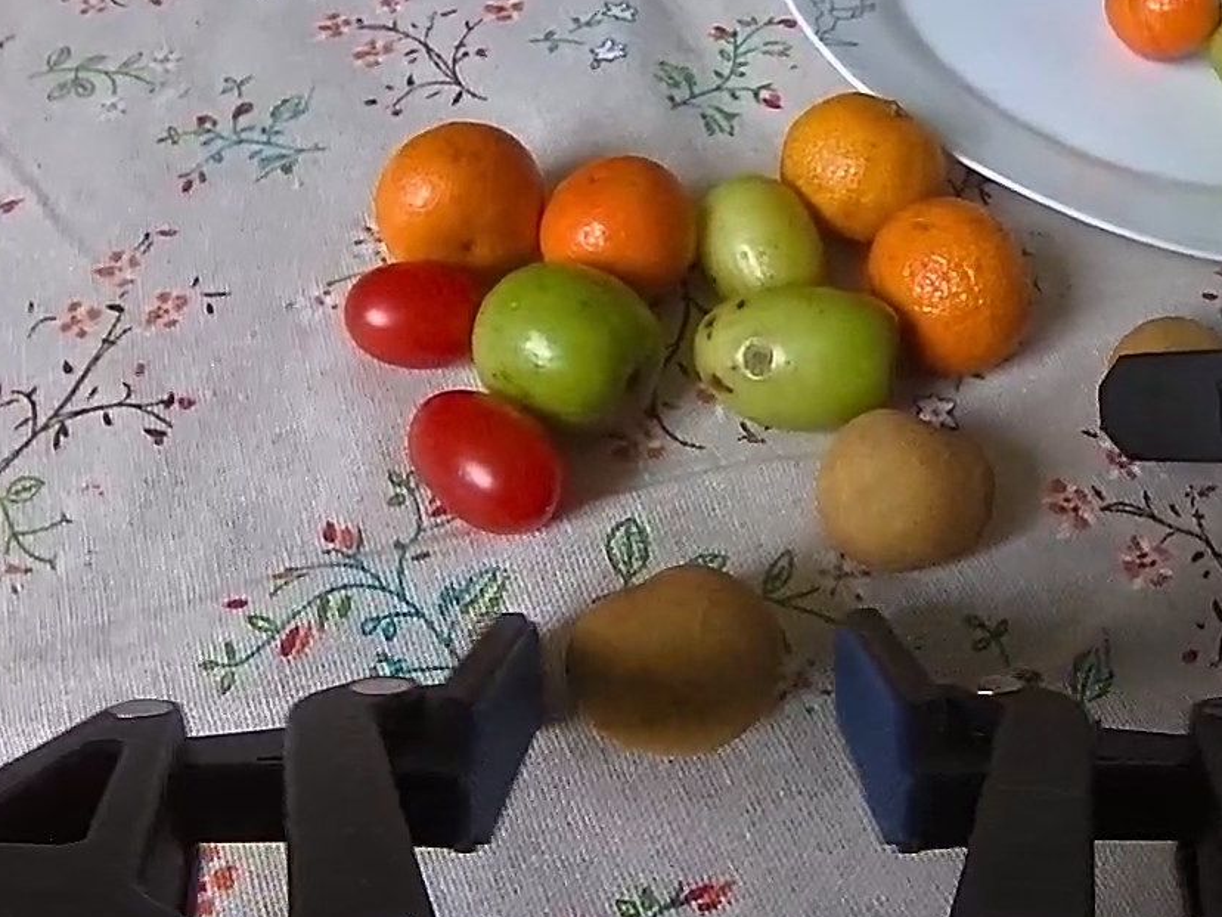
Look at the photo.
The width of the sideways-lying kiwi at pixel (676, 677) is 3 centimeters.
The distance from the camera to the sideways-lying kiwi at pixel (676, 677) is 14 centimeters.
